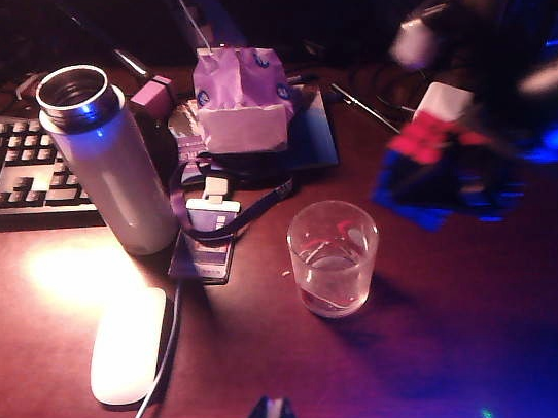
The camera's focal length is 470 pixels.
1. Scanning the photo from right to left, which object comes up first: the cup or the white bottle at (91,125)?
the cup
2. If this photo were mirrored left-to-right, would the white bottle at (91,125) appear on the left or right of the cup?
right
3. If a printer prints this photo starting from its top edge, which of the white bottle at (91,125) or the cup gets printed first?
the white bottle
4. Would the part of the keyboard at (27,178) survive a crop that discards the left half of the image?
no
5. With col = 1 - int(2 * x / width), which index would the keyboard at (27,178) get, column 0 or column 1?
column 1
